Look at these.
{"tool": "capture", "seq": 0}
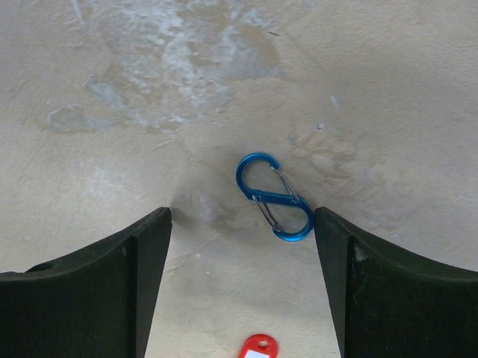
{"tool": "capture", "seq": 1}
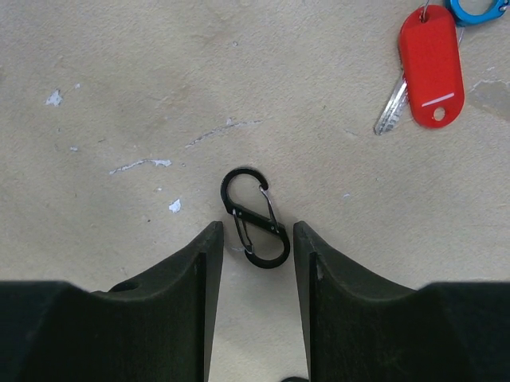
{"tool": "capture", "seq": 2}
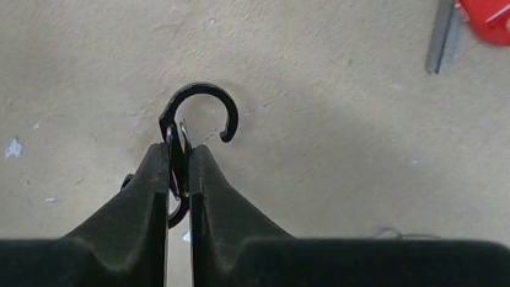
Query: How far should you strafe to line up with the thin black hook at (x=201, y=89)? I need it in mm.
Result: Right 7 mm.
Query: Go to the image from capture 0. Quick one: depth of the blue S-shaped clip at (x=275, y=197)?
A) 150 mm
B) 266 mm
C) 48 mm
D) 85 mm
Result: A
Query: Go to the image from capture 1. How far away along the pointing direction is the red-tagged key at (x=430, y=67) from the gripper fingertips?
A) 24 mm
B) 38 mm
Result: B
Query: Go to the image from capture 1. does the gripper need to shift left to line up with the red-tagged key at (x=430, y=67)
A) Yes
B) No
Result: B
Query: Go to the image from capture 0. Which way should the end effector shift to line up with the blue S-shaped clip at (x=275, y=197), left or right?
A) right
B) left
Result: A
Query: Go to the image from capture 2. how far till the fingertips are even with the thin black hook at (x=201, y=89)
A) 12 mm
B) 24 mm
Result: B
